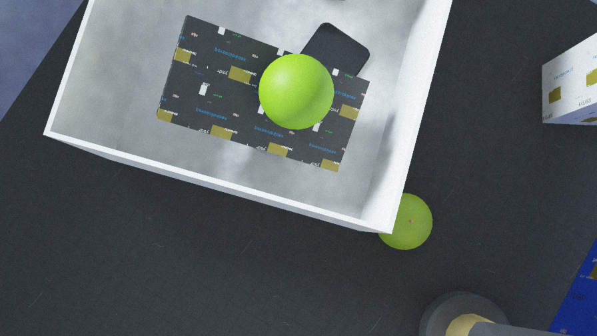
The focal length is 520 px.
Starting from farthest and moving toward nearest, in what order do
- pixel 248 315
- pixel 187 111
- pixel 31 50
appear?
pixel 31 50, pixel 248 315, pixel 187 111

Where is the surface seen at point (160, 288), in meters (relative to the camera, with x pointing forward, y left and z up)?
(0.589, 0.155, -0.135)

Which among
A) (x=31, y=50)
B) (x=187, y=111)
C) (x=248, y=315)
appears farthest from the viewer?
(x=31, y=50)

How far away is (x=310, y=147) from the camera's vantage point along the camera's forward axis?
0.52m

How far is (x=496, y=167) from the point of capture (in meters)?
0.62

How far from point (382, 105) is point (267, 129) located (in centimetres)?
17.6

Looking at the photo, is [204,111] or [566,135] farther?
[566,135]

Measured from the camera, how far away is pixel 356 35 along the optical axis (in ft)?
2.05

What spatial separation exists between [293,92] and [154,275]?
0.947 feet

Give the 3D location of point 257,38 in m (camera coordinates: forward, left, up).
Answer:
(0.620, 0.049, 0.153)

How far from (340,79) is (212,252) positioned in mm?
245

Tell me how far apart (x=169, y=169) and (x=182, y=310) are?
0.22 meters

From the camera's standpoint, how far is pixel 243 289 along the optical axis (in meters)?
0.59

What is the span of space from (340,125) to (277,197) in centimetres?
12.2

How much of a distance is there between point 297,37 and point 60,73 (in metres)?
0.28

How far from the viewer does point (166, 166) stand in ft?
1.42

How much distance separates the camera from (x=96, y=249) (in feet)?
1.94

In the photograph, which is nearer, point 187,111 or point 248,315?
point 187,111

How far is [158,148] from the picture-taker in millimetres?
602

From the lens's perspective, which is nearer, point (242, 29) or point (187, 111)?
point (187, 111)

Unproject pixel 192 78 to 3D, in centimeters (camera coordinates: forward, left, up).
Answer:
(47.4, 9.6, 8.1)

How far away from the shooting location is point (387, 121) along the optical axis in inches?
23.84

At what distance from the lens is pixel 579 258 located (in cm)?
60.9
